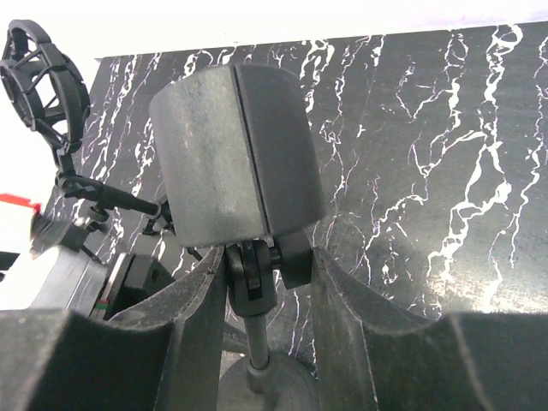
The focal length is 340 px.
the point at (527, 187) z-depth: 30.8 centimeters
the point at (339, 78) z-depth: 43.1 centimeters
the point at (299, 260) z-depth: 14.2 centimeters
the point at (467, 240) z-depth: 32.0 centimeters
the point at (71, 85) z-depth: 23.3 centimeters
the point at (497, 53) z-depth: 35.0 centimeters
